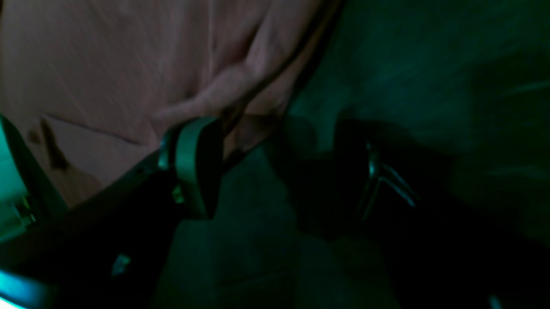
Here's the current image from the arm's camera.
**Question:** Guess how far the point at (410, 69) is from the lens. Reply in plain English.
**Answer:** In camera coordinates, the point at (410, 69) has a depth of 0.090 meters.

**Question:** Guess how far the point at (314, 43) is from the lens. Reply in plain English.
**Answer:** In camera coordinates, the point at (314, 43) has a depth of 0.105 meters.

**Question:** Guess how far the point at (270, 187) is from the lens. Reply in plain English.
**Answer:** In camera coordinates, the point at (270, 187) has a depth of 0.150 meters.

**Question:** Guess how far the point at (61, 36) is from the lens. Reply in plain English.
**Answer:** In camera coordinates, the point at (61, 36) has a depth of 0.219 meters.

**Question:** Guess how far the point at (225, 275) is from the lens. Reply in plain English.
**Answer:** In camera coordinates, the point at (225, 275) has a depth of 0.219 meters.

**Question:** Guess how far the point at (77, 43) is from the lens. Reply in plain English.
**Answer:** In camera coordinates, the point at (77, 43) has a depth of 0.209 meters.

